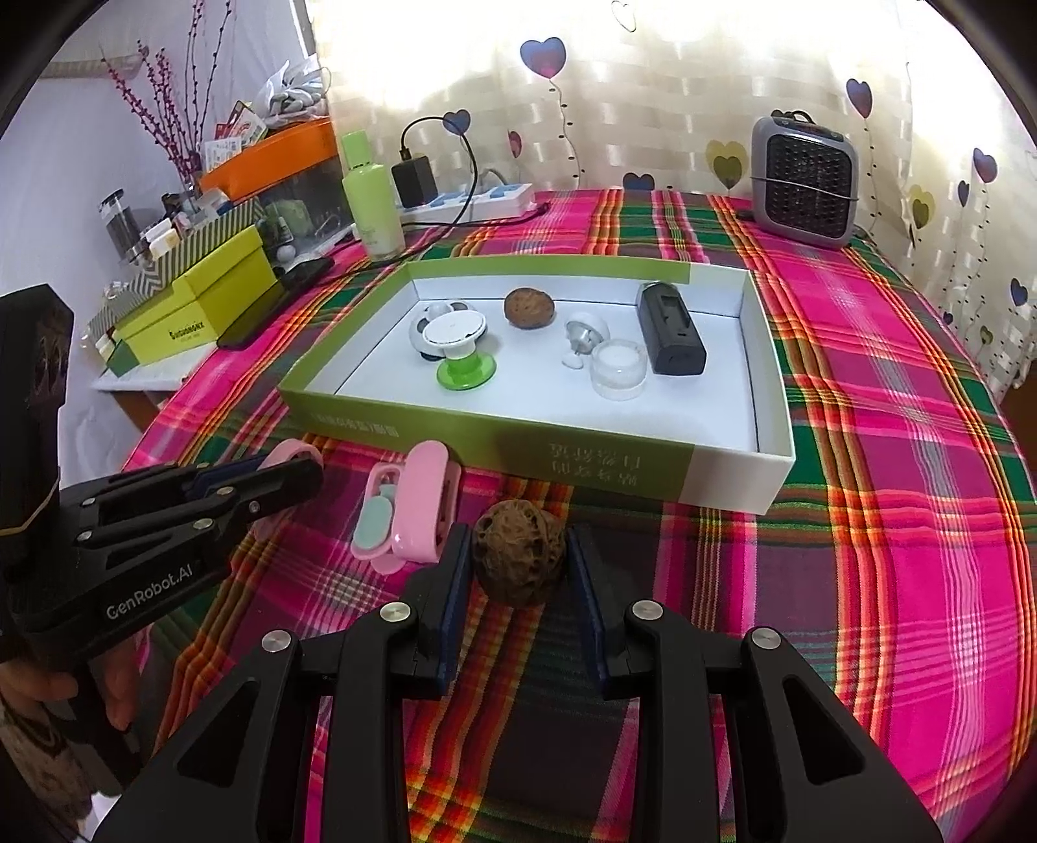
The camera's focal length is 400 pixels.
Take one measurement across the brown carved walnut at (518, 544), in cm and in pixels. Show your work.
True size ≈ 3.2 cm
Edges: (505, 605), (528, 500)
Size in pixels = √((528 - 505)² + (605 - 500)²) = 107 px
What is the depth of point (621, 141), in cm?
42.1
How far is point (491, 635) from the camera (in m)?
0.125
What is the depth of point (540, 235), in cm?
35.8
